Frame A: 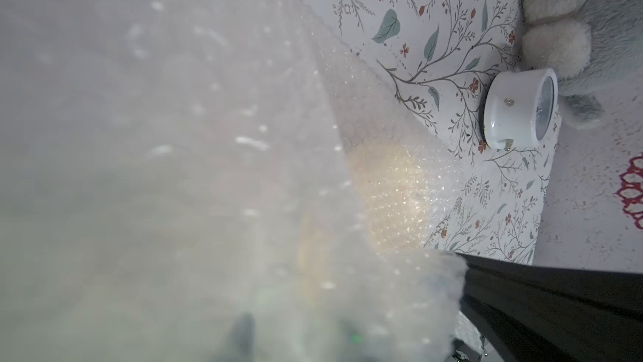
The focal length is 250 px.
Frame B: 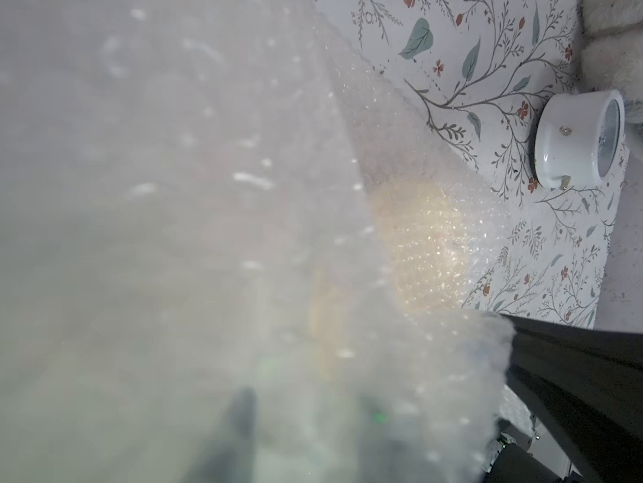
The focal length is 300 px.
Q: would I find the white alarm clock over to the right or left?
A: Right.
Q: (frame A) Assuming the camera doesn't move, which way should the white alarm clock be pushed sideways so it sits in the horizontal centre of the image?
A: Left.
